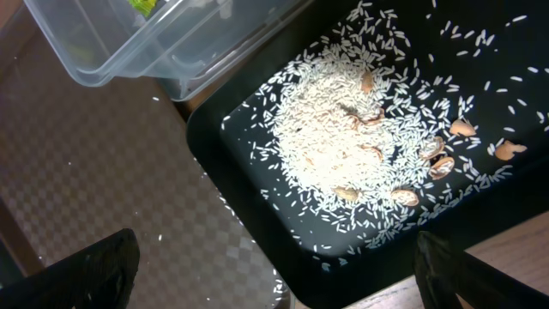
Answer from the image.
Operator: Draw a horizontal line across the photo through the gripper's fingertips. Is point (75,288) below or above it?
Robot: Below.
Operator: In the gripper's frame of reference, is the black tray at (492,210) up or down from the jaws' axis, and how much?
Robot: Down 4.1 cm.
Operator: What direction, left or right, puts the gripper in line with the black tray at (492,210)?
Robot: Right.
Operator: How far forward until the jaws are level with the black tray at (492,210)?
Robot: 8.3 cm.
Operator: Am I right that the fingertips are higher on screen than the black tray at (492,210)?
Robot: No.
